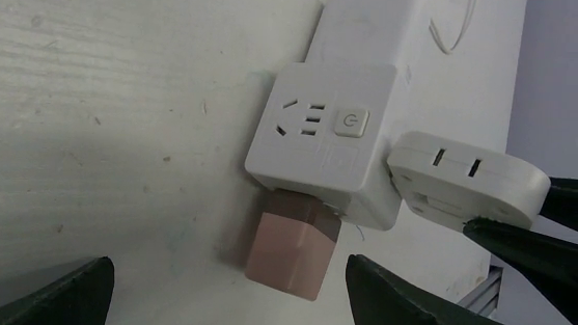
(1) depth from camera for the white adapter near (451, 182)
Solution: approx. 14.6 centimeters
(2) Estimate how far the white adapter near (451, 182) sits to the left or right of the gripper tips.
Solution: 8.1 centimeters right
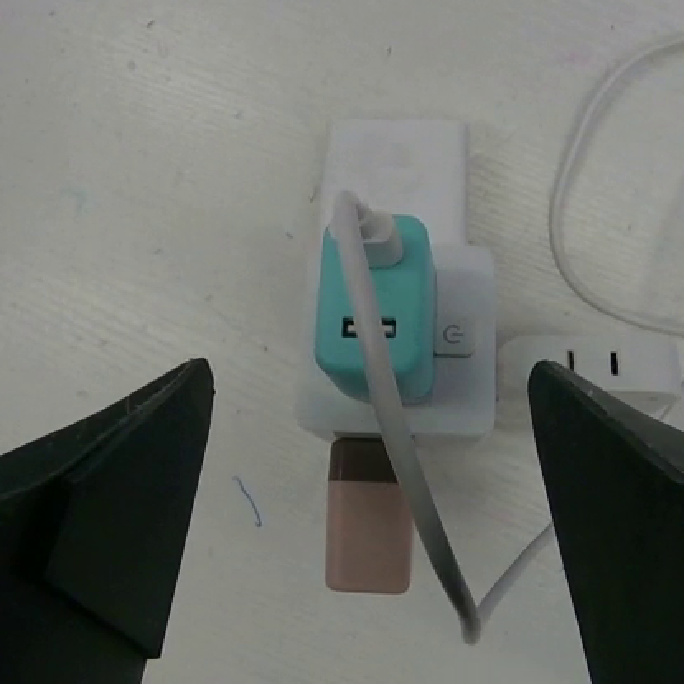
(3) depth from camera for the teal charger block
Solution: approx. 15.1 centimeters
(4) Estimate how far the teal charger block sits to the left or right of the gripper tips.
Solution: 0.8 centimeters right
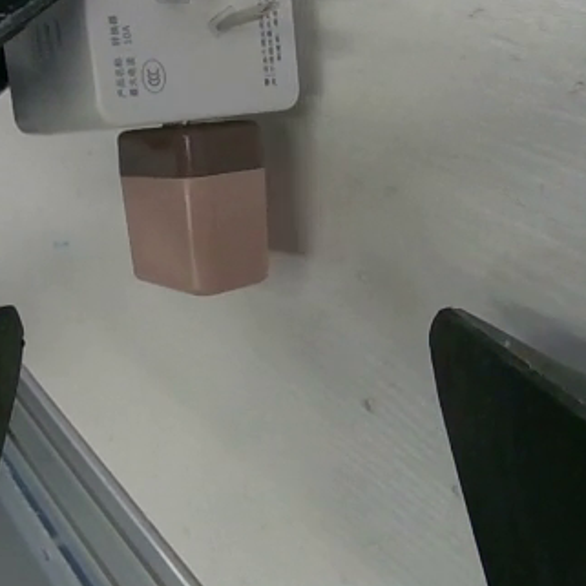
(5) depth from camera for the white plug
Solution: approx. 16.4 centimeters
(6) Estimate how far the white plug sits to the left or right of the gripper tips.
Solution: 1.2 centimeters left
